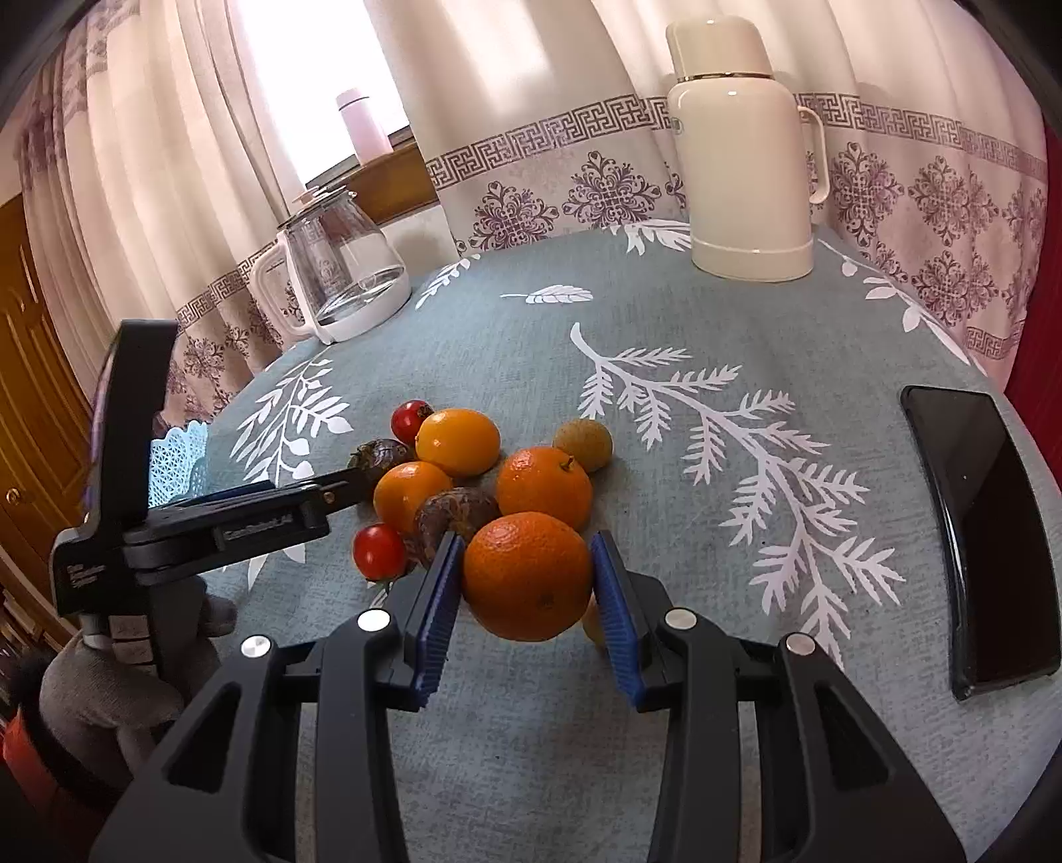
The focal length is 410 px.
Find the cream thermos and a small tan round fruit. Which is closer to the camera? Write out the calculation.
Cream thermos: at (744, 153), depth ≈ 23.3 cm
Small tan round fruit: at (583, 445), depth ≈ 18.6 cm
Depths: 18.6 < 23.3
Closer to the camera: small tan round fruit
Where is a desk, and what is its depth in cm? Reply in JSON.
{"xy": [553, 763], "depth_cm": 10.3}
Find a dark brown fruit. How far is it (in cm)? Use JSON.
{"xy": [455, 515], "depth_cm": 16.5}
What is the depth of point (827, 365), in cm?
19.6
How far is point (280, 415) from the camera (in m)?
0.375
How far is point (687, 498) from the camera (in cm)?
16.7
